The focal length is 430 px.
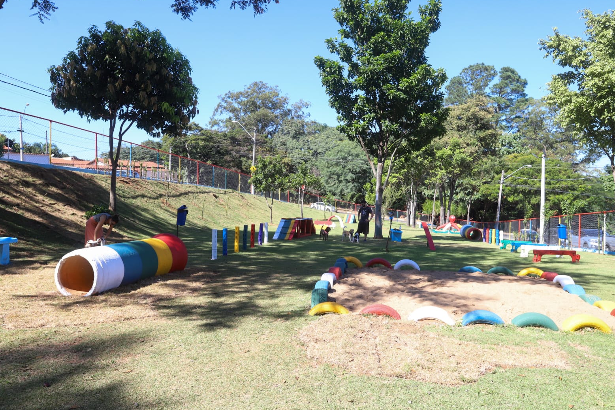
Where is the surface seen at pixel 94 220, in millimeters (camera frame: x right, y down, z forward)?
(-4664, 337, 9368)

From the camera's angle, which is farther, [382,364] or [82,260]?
[82,260]

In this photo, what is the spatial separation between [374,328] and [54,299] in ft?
17.0

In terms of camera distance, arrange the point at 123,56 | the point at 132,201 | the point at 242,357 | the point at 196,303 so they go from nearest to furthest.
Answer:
the point at 242,357, the point at 196,303, the point at 123,56, the point at 132,201

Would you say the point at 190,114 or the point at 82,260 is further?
the point at 190,114

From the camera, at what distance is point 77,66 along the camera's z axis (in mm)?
13093

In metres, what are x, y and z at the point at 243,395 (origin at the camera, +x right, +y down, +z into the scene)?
(-0.55, 1.64, 3.69)

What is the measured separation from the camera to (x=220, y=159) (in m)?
54.7

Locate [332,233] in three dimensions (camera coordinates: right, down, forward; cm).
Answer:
(155, 174, 2609)

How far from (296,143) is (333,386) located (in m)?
64.8

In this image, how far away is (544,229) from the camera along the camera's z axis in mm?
25613

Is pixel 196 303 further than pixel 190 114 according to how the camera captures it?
No

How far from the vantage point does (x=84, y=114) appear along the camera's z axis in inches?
546

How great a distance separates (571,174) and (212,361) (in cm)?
5198

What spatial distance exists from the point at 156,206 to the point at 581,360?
2167 cm

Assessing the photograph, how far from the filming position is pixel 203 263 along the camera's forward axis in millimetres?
11240

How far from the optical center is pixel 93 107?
13.8 metres

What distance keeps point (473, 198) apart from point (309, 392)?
5032 centimetres

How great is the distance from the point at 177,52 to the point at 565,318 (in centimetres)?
1324

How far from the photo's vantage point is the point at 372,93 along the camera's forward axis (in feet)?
66.4

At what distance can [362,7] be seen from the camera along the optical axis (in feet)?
65.2

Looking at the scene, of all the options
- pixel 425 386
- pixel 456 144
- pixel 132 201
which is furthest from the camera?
pixel 456 144

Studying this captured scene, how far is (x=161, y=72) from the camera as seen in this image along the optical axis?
543 inches
